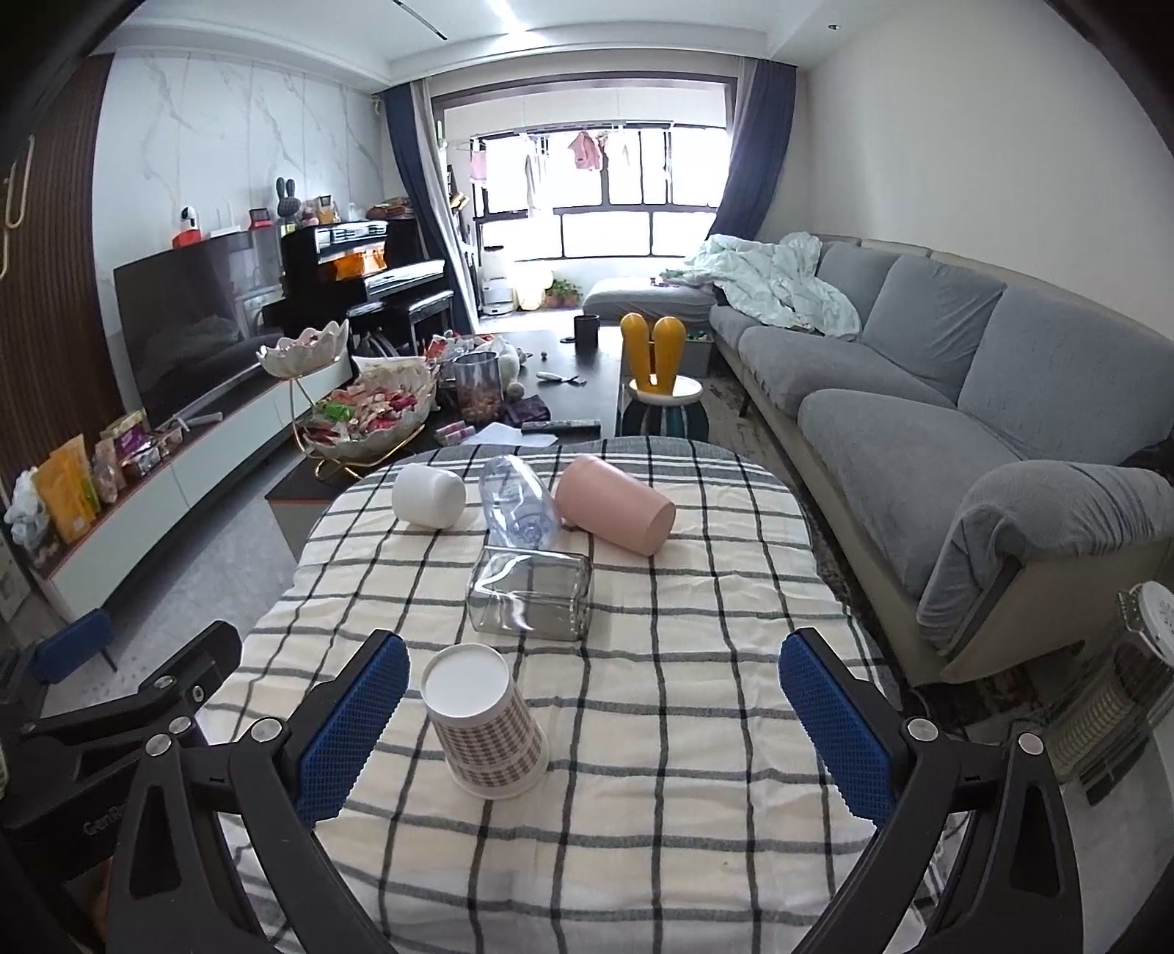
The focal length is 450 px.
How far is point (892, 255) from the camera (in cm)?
151.9
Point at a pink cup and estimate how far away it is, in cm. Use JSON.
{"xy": [596, 498], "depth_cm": 43.9}
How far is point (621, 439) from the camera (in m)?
0.65
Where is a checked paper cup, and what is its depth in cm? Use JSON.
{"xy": [491, 740], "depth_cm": 22.0}
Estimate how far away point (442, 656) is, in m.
0.24
